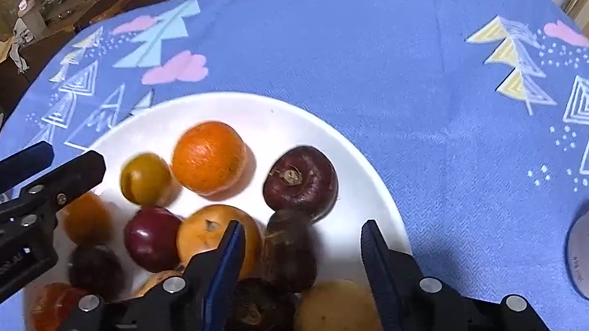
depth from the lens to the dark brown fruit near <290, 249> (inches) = 5.0
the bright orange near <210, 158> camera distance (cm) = 16.0
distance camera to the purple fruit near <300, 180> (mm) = 161
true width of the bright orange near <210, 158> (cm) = 4.6
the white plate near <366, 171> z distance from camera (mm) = 152
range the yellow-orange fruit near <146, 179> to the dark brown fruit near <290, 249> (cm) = 10.4
